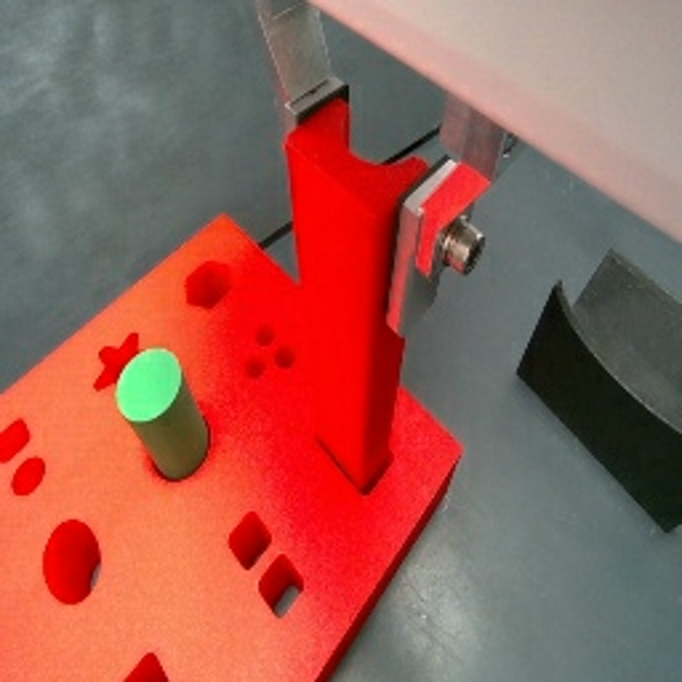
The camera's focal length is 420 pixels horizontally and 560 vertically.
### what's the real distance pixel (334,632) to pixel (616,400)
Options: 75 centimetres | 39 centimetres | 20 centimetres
20 centimetres

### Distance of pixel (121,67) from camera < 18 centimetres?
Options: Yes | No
No

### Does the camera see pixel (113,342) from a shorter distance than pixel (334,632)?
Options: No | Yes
No

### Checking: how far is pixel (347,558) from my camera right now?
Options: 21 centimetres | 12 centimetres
21 centimetres

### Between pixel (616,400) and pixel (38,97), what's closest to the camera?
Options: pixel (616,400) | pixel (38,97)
pixel (616,400)

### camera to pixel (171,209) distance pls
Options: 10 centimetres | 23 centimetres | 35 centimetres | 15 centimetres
35 centimetres

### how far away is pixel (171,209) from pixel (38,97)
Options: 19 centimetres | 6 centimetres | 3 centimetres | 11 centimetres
11 centimetres

